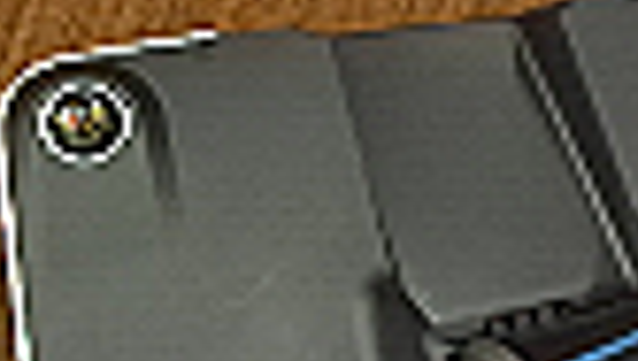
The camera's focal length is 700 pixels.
Point <488, 272> sits 484 mm from the camera.
As the crow flies, point <488, 272> to point <234, 280> is 179 mm.
Measured in 3D, the distance from point <80, 26> to point <326, 249> is 434 mm.
The real-world distance between point <588, 157> and point <172, 257> is approximately 316 mm.
Judging by eye, point <234, 280> is 427 mm from the camera.
The depth of point <280, 288> is 428 mm.
From the lens, point <326, 249> is about 440 mm away.
